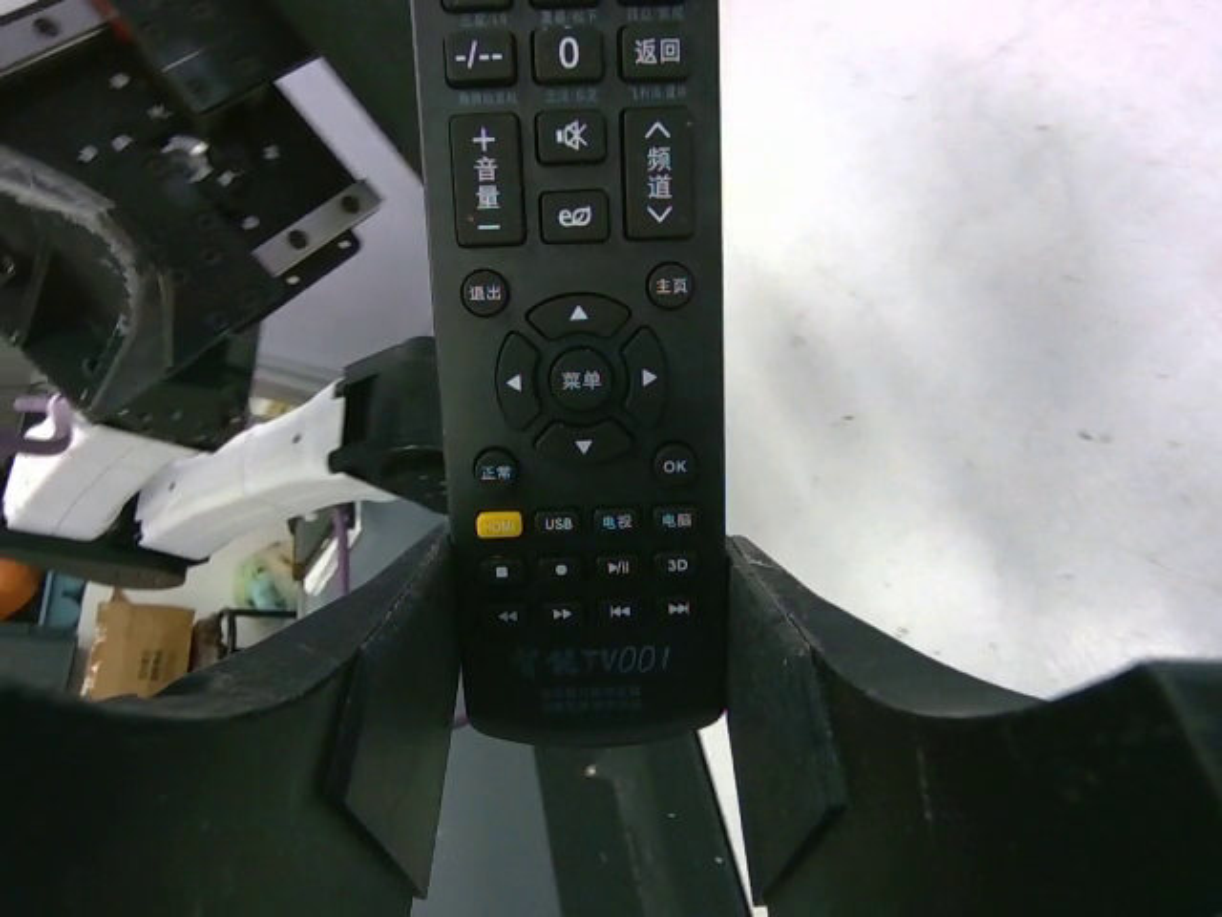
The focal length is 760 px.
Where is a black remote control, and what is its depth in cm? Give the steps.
Pixel: (569, 113)
Edge pixels: (442, 373), (722, 369)
Span in pixels = √((722 − 442)² + (373 − 369)²) = 280 px
True span ≈ 4.6 cm
Distance from the camera = focal length × true span / span in pixels = 760 × 4.6 / 280 = 12.5 cm
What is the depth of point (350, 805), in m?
0.08
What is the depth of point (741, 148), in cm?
43.5
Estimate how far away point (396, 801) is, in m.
0.10
